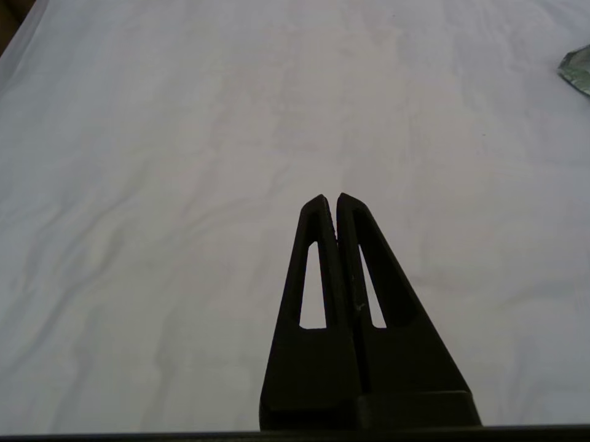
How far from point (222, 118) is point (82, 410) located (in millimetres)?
284

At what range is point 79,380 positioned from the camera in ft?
0.925

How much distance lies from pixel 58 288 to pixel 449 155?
1.189 feet

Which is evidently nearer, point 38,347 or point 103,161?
point 38,347

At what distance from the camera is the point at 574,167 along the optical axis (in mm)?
366

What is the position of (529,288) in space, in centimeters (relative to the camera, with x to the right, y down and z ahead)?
(18.1, 5.2, 30.5)

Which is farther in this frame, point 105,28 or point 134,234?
point 105,28

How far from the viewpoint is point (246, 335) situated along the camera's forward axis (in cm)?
29.4

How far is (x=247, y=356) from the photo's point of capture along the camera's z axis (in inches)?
11.23

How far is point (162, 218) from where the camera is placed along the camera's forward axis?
1.152ft

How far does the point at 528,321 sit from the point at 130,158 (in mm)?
372

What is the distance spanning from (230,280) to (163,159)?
0.484 feet

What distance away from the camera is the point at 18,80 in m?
0.457

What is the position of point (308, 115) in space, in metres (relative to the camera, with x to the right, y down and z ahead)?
(0.014, -0.108, 0.413)

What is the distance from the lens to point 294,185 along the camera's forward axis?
0.365m

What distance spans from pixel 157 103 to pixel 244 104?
0.094 m

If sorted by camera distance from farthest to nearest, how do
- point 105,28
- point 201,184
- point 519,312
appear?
point 105,28
point 201,184
point 519,312

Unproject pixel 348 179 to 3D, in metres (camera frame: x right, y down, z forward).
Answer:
(0.049, -0.038, 0.367)

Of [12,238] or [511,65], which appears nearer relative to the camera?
[12,238]

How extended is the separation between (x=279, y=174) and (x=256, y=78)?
0.460 ft

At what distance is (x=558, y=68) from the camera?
428 millimetres

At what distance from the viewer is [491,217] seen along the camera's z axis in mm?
341

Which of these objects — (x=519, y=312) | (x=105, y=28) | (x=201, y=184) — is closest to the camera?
(x=519, y=312)
